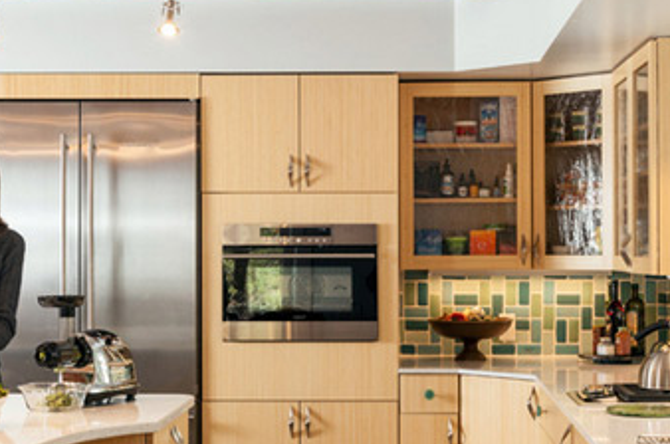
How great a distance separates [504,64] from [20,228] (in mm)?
1967

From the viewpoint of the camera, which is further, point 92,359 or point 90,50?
point 90,50

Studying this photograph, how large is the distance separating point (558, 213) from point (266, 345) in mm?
1283

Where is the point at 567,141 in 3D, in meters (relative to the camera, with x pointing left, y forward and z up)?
(-0.93, 4.93, 0.32)

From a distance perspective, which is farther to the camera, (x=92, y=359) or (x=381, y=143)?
(x=381, y=143)

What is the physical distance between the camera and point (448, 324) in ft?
16.4

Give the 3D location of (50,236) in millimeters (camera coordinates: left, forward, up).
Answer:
(1106, 4796, -58)

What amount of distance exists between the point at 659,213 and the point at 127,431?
192 cm

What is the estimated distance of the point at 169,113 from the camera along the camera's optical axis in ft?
15.8

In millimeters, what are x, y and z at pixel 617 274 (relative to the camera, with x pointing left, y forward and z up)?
(-1234, 5359, -229)

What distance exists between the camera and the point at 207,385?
4.80 m

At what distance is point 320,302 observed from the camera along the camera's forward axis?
483 cm

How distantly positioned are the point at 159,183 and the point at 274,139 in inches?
18.8

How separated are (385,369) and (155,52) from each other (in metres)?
1.54

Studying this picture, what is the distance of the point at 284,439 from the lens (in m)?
4.78

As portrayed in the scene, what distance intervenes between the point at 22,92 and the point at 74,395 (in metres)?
1.84

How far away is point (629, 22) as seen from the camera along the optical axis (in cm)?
378

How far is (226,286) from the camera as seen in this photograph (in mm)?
4812

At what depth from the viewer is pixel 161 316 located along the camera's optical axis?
4772 millimetres

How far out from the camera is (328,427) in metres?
4.79
